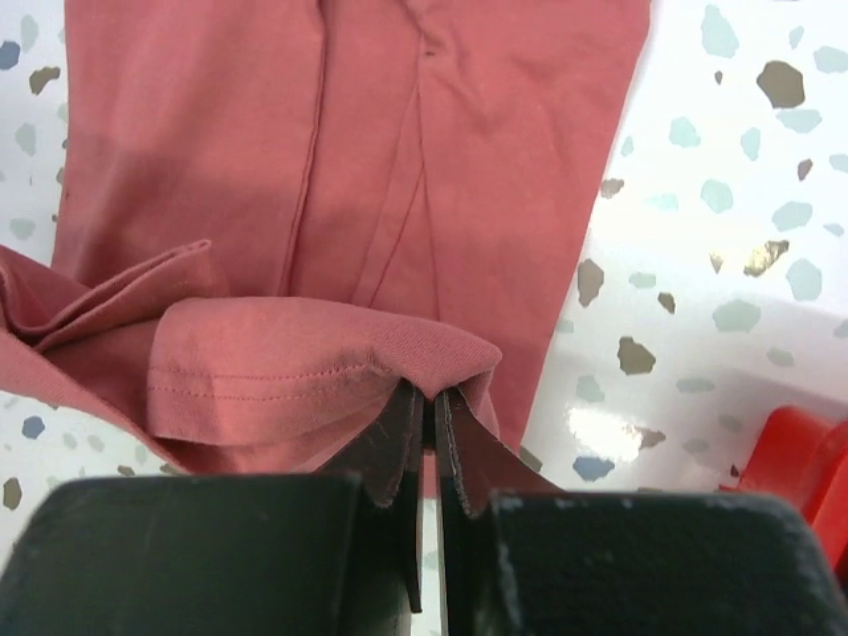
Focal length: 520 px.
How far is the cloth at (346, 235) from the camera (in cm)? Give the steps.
Real size ≈ 26.1 cm
Edges: (57, 235), (583, 235)
Size in pixels = 583 − 57 = 526 px
Depth = focal length × real size ÷ size in pixels = 520 × 26.1 ÷ 526 = 25.8 cm
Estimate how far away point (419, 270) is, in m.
0.244
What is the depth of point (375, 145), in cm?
24.0
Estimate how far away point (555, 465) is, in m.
0.250
